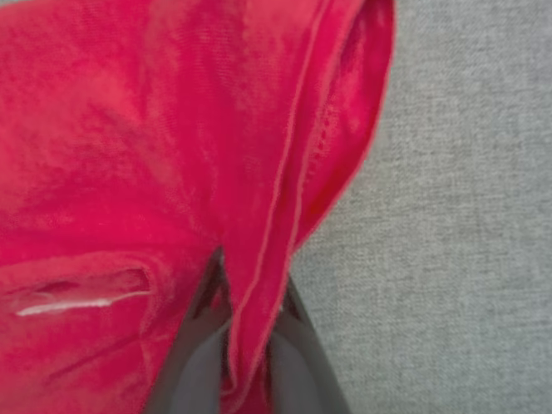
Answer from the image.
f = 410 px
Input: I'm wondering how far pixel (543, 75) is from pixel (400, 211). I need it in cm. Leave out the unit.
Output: 6
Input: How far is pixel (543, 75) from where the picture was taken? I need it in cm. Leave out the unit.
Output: 13
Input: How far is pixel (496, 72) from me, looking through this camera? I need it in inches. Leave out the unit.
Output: 5
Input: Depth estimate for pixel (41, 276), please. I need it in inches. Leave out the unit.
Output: 4
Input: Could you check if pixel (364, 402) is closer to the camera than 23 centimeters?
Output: yes
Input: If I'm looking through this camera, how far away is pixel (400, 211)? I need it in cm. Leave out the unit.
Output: 12
